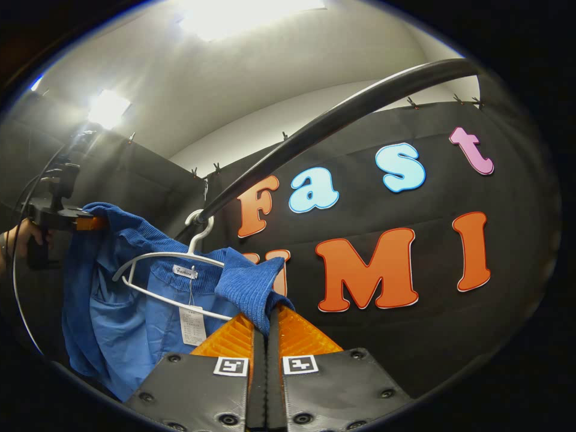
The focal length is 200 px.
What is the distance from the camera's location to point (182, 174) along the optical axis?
1095 mm

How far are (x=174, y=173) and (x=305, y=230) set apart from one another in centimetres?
93.5

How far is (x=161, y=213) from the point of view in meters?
0.924

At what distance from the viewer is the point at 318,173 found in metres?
0.822

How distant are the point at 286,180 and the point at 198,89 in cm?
204.3

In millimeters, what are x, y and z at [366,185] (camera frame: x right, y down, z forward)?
(303, -132, 679)

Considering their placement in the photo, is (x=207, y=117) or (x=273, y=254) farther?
(x=207, y=117)

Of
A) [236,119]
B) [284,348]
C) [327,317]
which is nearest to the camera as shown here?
[284,348]

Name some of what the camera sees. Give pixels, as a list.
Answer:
- hanger (168, 255)
- glossy tubular rail (332, 123)
- garment (128, 323)

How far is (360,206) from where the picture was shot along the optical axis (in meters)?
0.667

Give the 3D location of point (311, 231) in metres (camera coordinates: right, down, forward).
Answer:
(0.094, 0.070, 0.742)

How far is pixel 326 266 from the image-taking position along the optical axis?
662 millimetres

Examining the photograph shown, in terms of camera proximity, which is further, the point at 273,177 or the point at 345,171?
the point at 273,177

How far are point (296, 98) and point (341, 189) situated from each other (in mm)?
2036

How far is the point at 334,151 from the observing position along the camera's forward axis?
0.817 m

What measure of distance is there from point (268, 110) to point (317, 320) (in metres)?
2.544

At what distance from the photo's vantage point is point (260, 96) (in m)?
1.981

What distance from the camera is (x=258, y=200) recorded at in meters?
0.962
